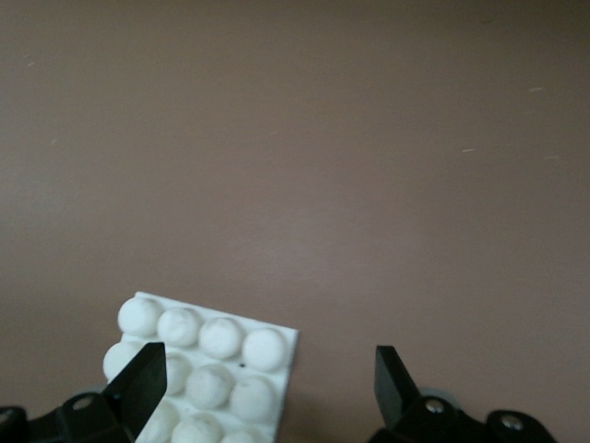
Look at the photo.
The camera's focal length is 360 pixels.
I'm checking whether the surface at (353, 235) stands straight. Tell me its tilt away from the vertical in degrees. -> 90
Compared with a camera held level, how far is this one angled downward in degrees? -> 71
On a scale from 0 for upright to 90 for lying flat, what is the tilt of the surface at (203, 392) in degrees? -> 88
